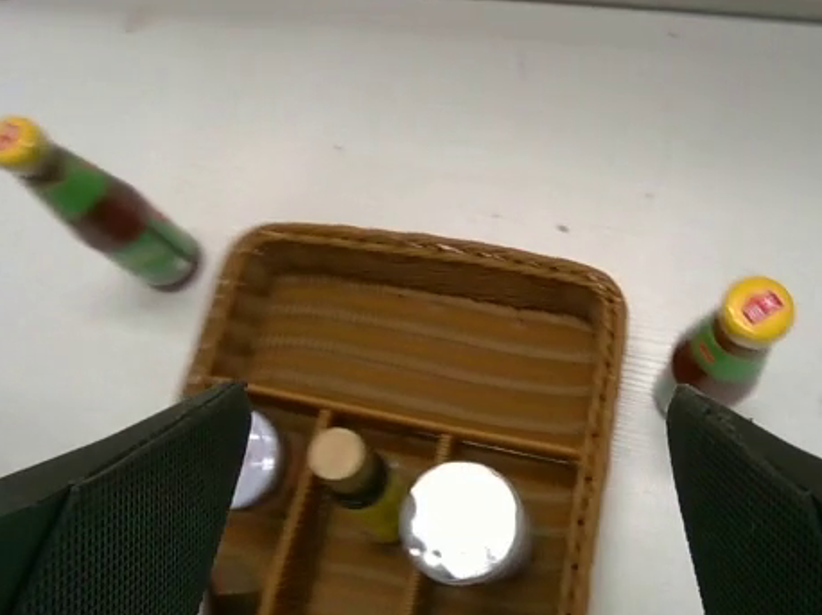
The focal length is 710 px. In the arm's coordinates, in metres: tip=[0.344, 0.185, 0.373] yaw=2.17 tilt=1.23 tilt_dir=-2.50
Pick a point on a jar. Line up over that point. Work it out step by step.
Jar: at (467, 535)
Where the gripper would land: (539, 517)
Error right in the picture: about -0.028 m
Error up in the picture: about -0.018 m
Picture right, in the arm's axes = (cos(yaw), sin(yaw)) = (cos(2.17), sin(2.17)) = (-0.564, 0.826)
Picture up, in the arm's axes = (-sin(yaw), cos(yaw)) = (-0.826, -0.564)
Move = error right * picture right + error up * picture up = -0.028 * (-0.564, 0.826) + (-0.018) * (-0.826, -0.564) = (0.031, -0.013) m
New position = tip + move = (0.344, 0.185) + (0.031, -0.013) = (0.375, 0.172) m
Distance to move = sqrt(0.031^2 + (-0.013)^2) = 0.034 m
Lined up before moving (within 0.02 m)? 0.034 >= 0.02, so no
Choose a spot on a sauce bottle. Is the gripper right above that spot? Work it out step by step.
Sauce bottle: at (99, 205)
Where the gripper would land: (539, 517)
Error right in the picture: about -0.285 m
Error up in the picture: about 0.193 m
Picture right, in the arm's axes = (cos(yaw), sin(yaw)) = (cos(2.17), sin(2.17)) = (-0.564, 0.826)
Picture up, in the arm's axes = (-sin(yaw), cos(yaw)) = (-0.826, -0.564)
Move = error right * picture right + error up * picture up = -0.285 * (-0.564, 0.826) + 0.193 * (-0.826, -0.564) = (0.001, -0.344) m
New position = tip + move = (0.344, 0.185) + (0.001, -0.344) = (0.345, -0.159) m
Distance to move = sqrt(0.001^2 + (-0.344)^2) = 0.344 m
Lined up (within 0.02 m)? 0.344 >= 0.02, so no
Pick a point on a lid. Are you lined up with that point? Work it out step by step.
Lid: at (758, 312)
Where the gripper would land: (539, 517)
Error right in the picture: about 0.113 m
Error up in the picture: about 0.080 m
Picture right, in the arm's axes = (cos(yaw), sin(yaw)) = (cos(2.17), sin(2.17)) = (-0.564, 0.826)
Picture up, in the arm's axes = (-sin(yaw), cos(yaw)) = (-0.826, -0.564)
Move = error right * picture right + error up * picture up = 0.113 * (-0.564, 0.826) + 0.080 * (-0.826, -0.564) = (-0.130, 0.048) m
New position = tip + move = (0.344, 0.185) + (-0.130, 0.048) = (0.214, 0.233) m
Distance to move = sqrt((-0.130)^2 + 0.048^2) = 0.139 m
Lined up (within 0.02 m)? 0.139 >= 0.02, so no
